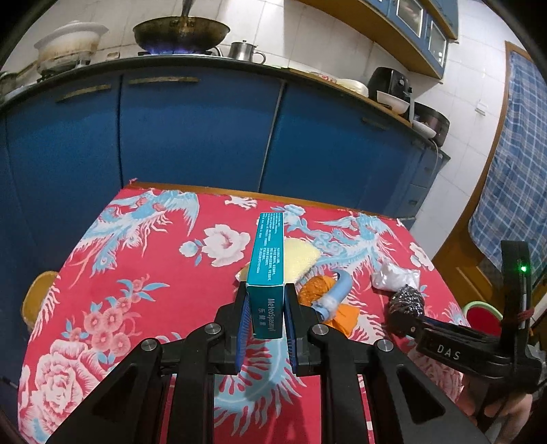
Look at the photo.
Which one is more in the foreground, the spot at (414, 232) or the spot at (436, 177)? spot at (436, 177)
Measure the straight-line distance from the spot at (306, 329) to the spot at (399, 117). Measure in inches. 34.3
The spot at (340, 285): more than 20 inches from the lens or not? No
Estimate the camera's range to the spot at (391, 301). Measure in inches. 8.1
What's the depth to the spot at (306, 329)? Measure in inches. 3.0
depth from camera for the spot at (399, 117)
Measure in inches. 23.9
